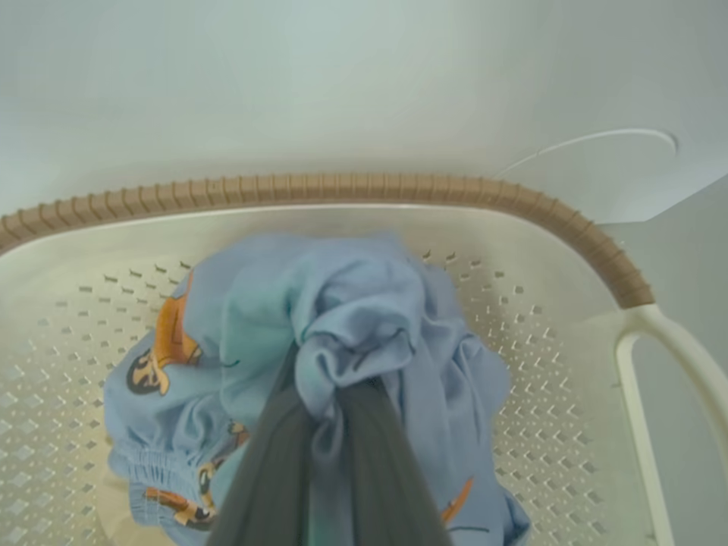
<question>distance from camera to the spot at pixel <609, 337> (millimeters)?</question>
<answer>~148 mm</answer>
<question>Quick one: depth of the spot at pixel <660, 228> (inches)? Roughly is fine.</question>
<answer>~12 in</answer>
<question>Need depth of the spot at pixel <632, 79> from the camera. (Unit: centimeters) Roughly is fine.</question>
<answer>~12 cm</answer>
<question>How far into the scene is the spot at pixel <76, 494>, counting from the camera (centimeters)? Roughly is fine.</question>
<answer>~18 cm</answer>
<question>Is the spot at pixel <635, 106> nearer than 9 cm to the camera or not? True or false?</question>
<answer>false</answer>
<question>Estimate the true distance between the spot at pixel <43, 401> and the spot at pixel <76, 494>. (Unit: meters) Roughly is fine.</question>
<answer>~0.06 m</answer>
